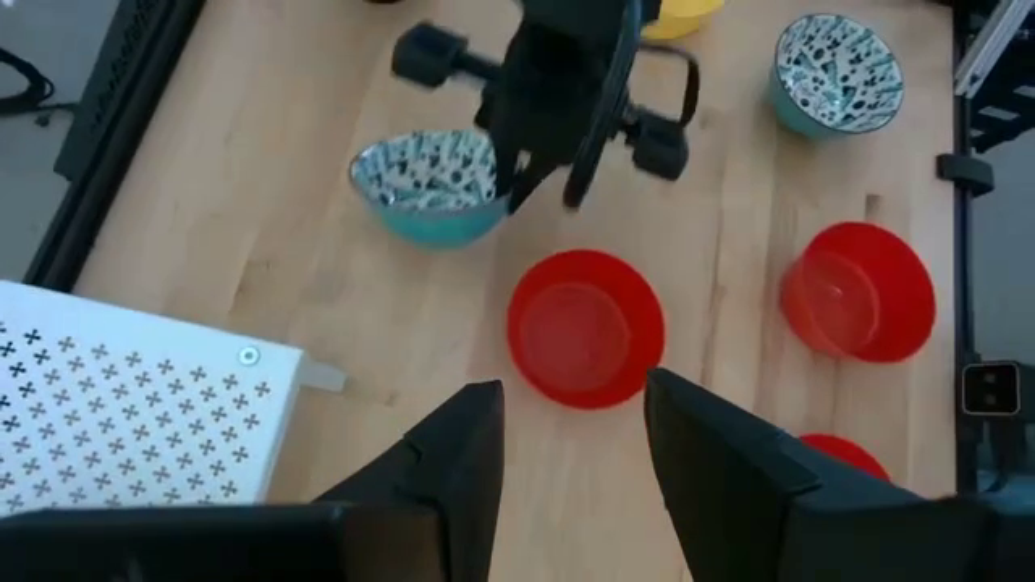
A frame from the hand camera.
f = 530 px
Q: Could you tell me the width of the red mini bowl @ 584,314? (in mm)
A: 119 mm
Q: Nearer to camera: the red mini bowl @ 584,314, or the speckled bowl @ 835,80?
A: the red mini bowl
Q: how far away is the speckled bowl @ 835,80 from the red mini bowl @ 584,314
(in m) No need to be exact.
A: 0.35 m
